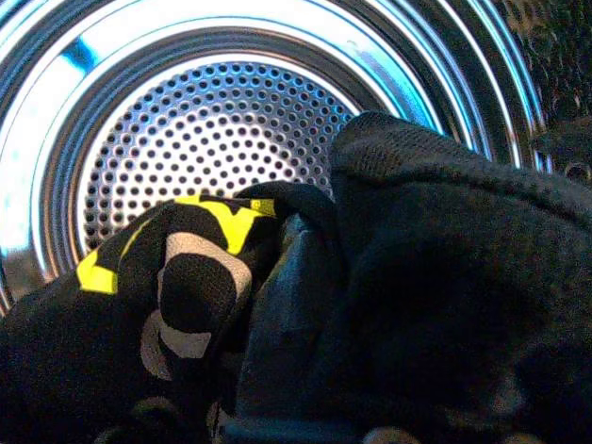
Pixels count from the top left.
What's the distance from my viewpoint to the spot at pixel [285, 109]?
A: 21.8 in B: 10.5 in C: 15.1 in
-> C
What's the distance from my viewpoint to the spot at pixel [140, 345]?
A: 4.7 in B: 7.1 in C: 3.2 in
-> C
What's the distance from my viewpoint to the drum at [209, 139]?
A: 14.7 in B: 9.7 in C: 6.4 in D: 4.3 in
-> A
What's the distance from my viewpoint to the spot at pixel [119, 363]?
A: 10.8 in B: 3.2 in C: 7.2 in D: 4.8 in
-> B
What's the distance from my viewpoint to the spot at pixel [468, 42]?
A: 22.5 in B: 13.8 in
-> B
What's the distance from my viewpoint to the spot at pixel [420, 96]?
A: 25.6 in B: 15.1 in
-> B
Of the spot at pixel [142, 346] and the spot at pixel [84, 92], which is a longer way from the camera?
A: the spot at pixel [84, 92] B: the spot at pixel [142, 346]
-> A
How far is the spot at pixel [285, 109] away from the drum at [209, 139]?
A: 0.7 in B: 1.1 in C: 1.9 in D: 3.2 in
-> D
